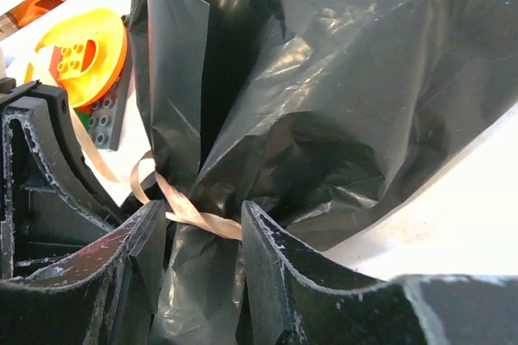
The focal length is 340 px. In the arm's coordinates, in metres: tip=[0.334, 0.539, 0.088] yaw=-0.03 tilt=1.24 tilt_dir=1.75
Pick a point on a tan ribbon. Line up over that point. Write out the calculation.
Tan ribbon: pixel (186, 215)
Where the gripper would land: (202, 208)
Offset right in the image ~ -0.009 m
Offset up in the image ~ -0.002 m
Image right, in the arm's axes = (cos(yaw), sin(yaw)) = (cos(-0.03), sin(-0.03)) = (1.000, -0.030)
Image up, in the arm's axes = (-sin(yaw), cos(yaw)) = (0.030, 1.000)
Move = offset right * image right + offset up * image up = -0.009 * (1.000, -0.030) + (-0.002) * (0.030, 1.000) = (-0.009, -0.002) m
New position = tip + move = (0.334, 0.539) + (-0.009, -0.002) = (0.325, 0.537) m
Distance to move = sqrt((-0.009)**2 + (-0.002)**2) = 0.009 m
Lined up before the move (within 0.02 m)? 0.009 < 0.02, so yes
